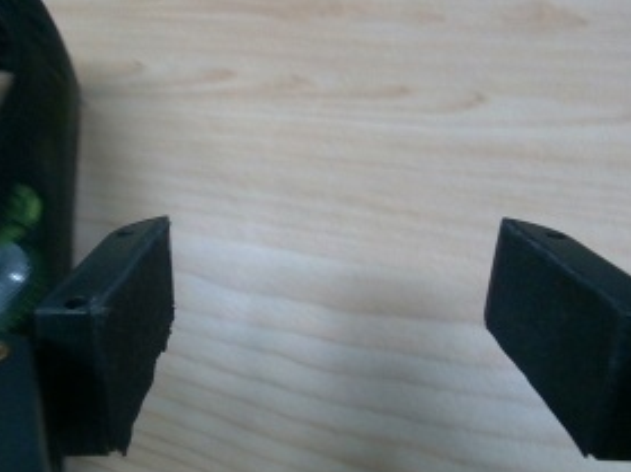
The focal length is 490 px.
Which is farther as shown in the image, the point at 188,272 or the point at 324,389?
the point at 188,272

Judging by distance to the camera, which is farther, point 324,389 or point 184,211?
point 184,211

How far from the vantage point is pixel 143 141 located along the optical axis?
0.709 ft

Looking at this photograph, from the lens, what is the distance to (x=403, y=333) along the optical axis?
0.162m

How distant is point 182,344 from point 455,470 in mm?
91

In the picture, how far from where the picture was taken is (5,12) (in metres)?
0.176

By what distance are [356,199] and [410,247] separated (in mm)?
29

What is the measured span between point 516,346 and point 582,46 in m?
0.197

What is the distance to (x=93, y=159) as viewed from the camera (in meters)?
0.212

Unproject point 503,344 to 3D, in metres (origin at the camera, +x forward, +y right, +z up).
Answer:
(0.103, 0.038, -0.022)

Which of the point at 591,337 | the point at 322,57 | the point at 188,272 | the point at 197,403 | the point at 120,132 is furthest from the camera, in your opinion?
the point at 322,57

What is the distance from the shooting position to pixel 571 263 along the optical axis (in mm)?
84

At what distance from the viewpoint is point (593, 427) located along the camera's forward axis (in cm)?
7.6

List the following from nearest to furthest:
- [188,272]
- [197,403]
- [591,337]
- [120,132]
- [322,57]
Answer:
1. [591,337]
2. [197,403]
3. [188,272]
4. [120,132]
5. [322,57]

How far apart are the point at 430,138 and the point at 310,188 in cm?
5.5

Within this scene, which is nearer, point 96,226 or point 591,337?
point 591,337

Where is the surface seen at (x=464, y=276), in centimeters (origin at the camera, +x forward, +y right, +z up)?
(17.2, 5.1, -1.4)

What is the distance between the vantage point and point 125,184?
20.3 cm

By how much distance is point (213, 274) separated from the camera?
0.580 feet

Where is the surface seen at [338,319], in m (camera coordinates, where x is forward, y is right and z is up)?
(0.165, 0.007, -0.028)

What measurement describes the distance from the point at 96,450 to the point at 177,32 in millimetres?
244

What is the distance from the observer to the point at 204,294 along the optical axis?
0.172m

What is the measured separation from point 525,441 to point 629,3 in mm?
227
